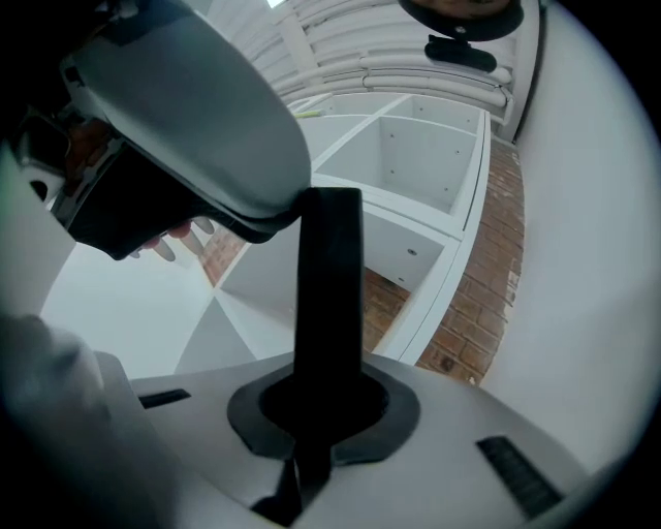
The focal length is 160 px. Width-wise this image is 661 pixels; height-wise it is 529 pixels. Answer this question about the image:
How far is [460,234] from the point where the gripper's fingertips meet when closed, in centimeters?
19.0

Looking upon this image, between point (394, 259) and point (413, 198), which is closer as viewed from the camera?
point (394, 259)

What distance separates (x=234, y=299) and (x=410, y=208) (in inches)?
12.33

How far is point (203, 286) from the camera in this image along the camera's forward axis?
561 millimetres

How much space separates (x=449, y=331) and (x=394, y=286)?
210 millimetres

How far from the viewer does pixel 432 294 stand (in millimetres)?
142

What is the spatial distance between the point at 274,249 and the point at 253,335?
6.36 inches

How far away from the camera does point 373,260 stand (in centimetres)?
33.8

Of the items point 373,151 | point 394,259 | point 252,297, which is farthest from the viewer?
point 373,151

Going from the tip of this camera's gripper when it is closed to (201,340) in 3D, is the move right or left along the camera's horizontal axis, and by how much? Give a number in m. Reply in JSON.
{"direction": "left", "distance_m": 0.248}

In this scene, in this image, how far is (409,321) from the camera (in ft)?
0.461

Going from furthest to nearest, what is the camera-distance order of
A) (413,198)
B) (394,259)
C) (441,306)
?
(413,198), (394,259), (441,306)

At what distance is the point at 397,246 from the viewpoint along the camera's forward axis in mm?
223

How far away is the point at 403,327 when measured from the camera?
0.462ft

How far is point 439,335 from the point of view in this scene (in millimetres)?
365

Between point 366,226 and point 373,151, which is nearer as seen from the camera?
point 366,226

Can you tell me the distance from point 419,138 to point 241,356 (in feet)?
2.483

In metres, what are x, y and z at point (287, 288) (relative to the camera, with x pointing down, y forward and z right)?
(0.057, 0.391, -0.111)

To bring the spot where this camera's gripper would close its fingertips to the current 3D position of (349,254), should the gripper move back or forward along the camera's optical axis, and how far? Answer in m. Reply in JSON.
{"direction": "back", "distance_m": 0.037}

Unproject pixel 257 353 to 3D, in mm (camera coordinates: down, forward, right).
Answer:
(110, 171, -92)

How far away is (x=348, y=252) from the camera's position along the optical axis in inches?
2.75

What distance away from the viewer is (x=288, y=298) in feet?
1.361

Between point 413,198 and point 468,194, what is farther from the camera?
point 413,198

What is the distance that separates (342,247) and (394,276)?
0.298 metres

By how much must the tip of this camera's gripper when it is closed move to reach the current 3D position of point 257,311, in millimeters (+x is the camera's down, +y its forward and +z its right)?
(36, 180, -138)

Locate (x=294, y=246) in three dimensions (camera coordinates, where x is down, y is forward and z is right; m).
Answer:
(-0.044, 0.334, -0.078)

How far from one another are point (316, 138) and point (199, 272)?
0.782 m
